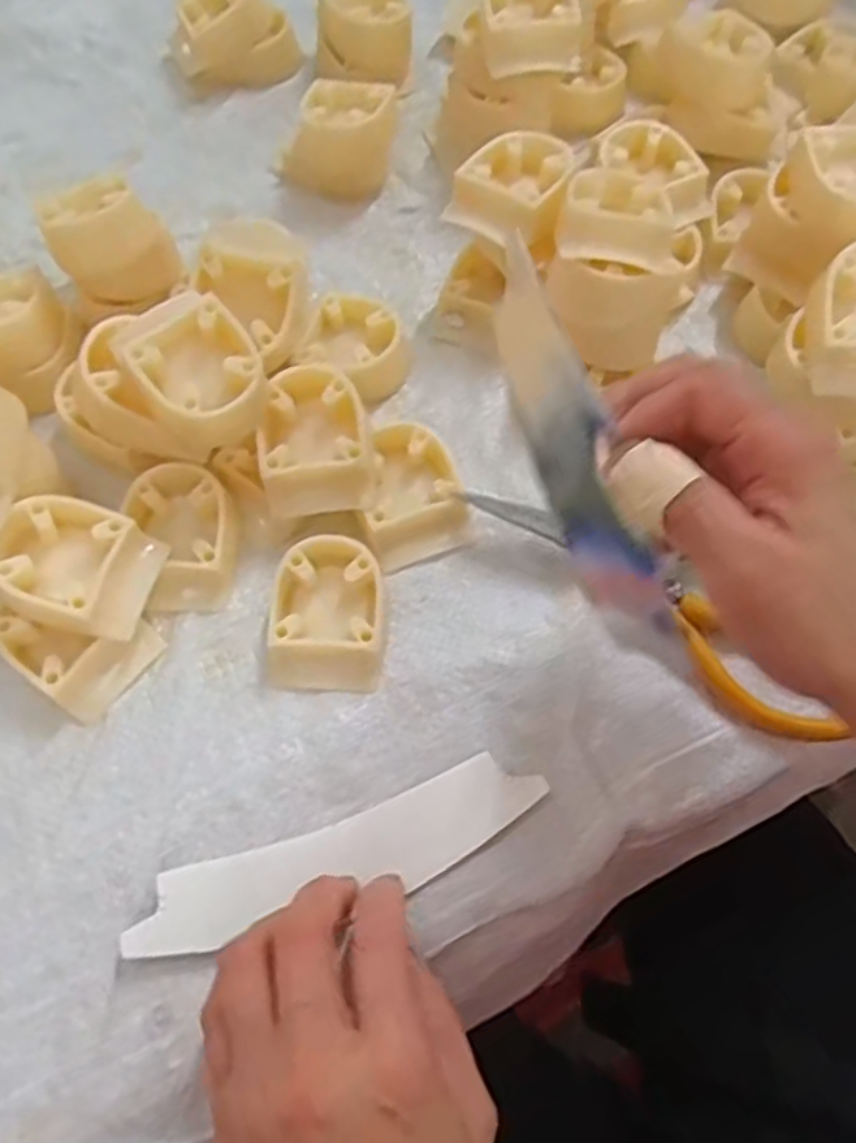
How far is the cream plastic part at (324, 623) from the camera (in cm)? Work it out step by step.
Opposite edges: (326, 535), (326, 691)
Actual size: about 6.4 cm
Size in pixels = 691 - 535 = 156 px
Focal length: about 840 px
Depth = focal length * actual size / size in pixels = 840 * 6.4 / 156 = 34.5 cm
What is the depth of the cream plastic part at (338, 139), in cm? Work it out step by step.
Opposite edges: (338, 80), (338, 200)
Actual size: about 6.4 cm
Size in pixels = 200 - 80 = 120 px
Depth = focal length * actual size / size in pixels = 840 * 6.4 / 120 = 44.8 cm
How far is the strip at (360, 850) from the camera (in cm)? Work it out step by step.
Opposite edges: (118, 945), (548, 785)
Actual size: about 16.9 cm
Size in pixels = sqrt((548 - 118)^2 + (945 - 785)^2) = 459 px
Depth = focal length * actual size / size in pixels = 840 * 16.9 / 459 = 30.9 cm
